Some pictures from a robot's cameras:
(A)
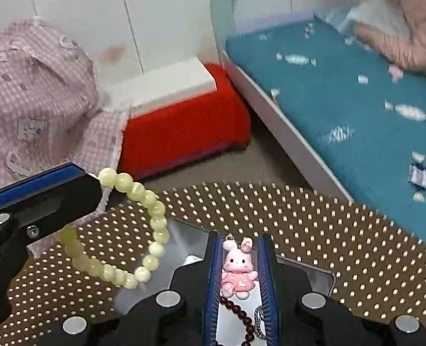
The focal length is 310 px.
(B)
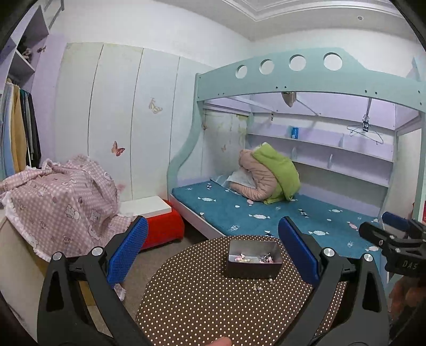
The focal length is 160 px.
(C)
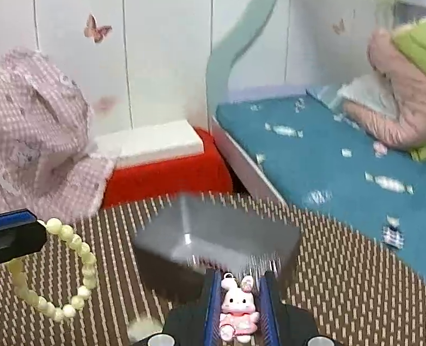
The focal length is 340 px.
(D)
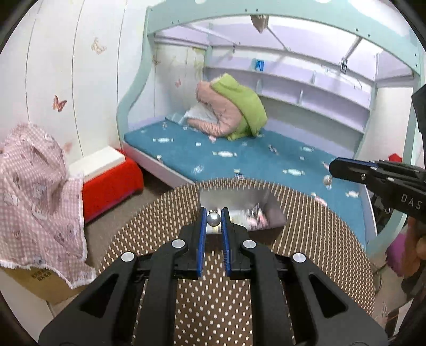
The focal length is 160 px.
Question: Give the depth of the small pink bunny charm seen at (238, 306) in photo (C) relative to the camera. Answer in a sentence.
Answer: The camera is 119 mm from the small pink bunny charm seen at (238, 306) in photo (C).

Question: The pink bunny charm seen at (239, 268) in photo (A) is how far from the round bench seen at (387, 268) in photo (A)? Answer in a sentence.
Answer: It comes to 207 mm.

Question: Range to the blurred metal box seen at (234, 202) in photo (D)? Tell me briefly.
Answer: 327 mm.

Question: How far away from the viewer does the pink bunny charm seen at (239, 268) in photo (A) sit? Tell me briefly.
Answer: Close to 121 mm.

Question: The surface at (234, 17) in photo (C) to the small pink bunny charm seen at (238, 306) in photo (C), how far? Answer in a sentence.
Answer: That's roughly 1577 mm.

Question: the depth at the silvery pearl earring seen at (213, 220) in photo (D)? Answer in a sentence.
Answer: It's 121 mm away.

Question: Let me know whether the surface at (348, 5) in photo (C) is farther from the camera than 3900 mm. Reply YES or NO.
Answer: NO.

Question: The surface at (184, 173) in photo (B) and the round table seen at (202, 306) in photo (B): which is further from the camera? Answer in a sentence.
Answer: It would be the surface at (184, 173) in photo (B).

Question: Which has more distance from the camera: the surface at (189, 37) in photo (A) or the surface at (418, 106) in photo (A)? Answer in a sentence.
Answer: My answer is the surface at (189, 37) in photo (A).

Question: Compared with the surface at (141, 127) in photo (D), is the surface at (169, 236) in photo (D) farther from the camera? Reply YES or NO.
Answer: NO.

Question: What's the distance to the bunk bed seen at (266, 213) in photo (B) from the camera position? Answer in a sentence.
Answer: The bunk bed seen at (266, 213) in photo (B) sits about 1314 mm away.

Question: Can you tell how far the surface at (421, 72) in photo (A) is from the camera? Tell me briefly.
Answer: Close to 930 mm.

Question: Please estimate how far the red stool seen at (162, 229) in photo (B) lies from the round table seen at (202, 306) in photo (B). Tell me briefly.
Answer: roughly 1128 mm

